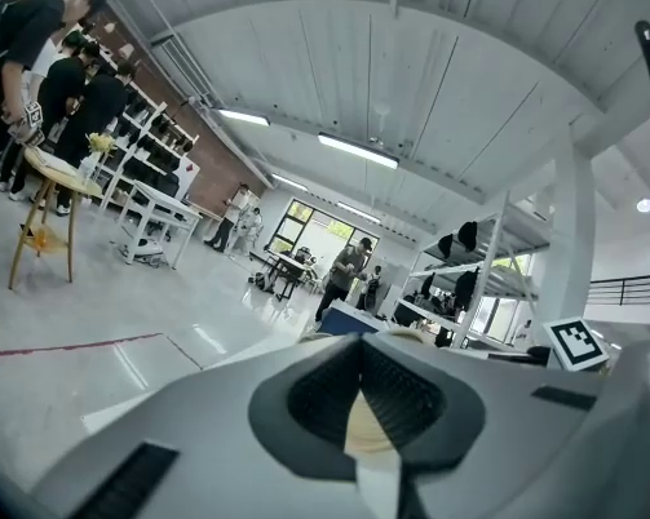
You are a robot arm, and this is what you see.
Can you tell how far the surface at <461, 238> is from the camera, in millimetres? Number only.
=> 1274
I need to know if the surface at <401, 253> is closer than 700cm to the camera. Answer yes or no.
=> Yes
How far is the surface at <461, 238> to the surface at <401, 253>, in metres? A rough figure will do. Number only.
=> 3.26
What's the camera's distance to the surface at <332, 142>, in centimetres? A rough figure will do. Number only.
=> 241
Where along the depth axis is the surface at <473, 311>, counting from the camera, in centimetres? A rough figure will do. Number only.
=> 93
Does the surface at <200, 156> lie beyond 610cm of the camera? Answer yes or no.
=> No
